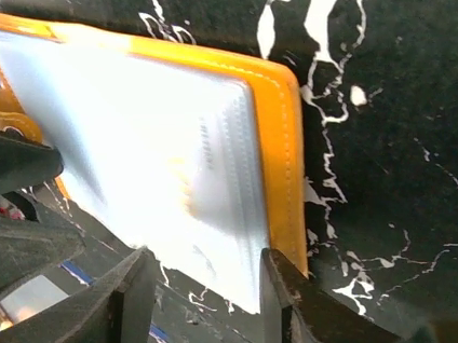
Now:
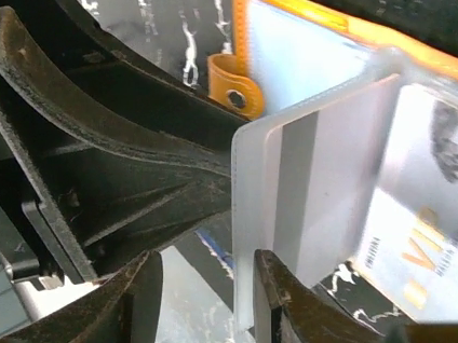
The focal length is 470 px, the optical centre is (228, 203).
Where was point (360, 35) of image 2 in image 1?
[62, 36]
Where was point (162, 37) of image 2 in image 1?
out of view
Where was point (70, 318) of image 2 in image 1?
on the gripper
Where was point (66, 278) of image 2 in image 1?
out of view
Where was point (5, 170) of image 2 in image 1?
out of view
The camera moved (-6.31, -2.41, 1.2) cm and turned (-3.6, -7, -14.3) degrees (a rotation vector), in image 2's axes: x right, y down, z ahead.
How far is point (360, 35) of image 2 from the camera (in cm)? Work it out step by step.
Same point in image 1: (62, 36)
Lens distortion: small
Corrected for the turn = (62, 36) rotated by (3.6, 7, 14.3) degrees = (169, -21)
Disparity in x = 169 - 360 = -191 px
Pixels from centre = 169 - 228 = -59 px
Depth = (focal length * move right - pixels from centre * move ahead) / disparity = (470 * (-6.31) - (-59) * 1.2) / (-191) = (-2965.7 - (-70.8)) / (-191) = -2894.9 / (-191) = 15.2 cm
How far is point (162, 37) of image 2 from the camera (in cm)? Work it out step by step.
Same point in image 1: out of view, so can't triangulate
Depth ≈ 27.3 cm
